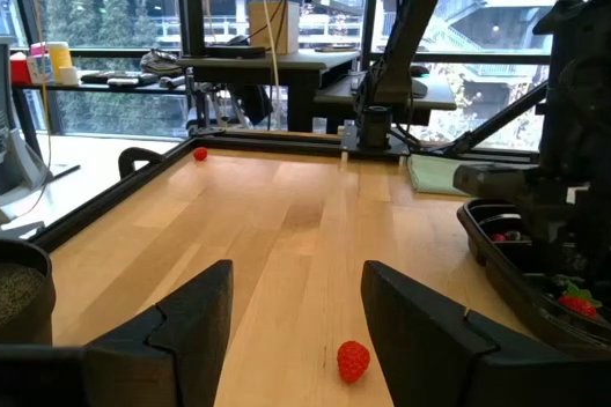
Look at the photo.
### Quick one: in the hand's frame, is the red berry at (353,356) up or down from the tool line, and how far? Answer in a sentence.
In the end effector frame, the vertical misalignment between the approach axis and the red berry at (353,356) is 14.4 cm down.

### Is the red berry at (353,356) further left than the gripper is?
no

### Along the gripper's pointing direction, how far is the fingertip plane from the plant pot at (24,328)? Answer in a sentence.
Depth-wise, along the approach, the plant pot at (24,328) lies in front of the fingers by 8.6 cm.

### If I want the fingers aimed exactly at the plant pot at (24,328), how do I shift them without going forward? Answer in a sentence.
The in-plane displacement between the gripper axis and the plant pot at (24,328) amounts to 15.3 cm to the left and 8.5 cm down.

### I'd like the distance from the camera to the red berry at (353,356). Answer in a sentence.
Measured from the camera, the red berry at (353,356) is 28.3 cm away.

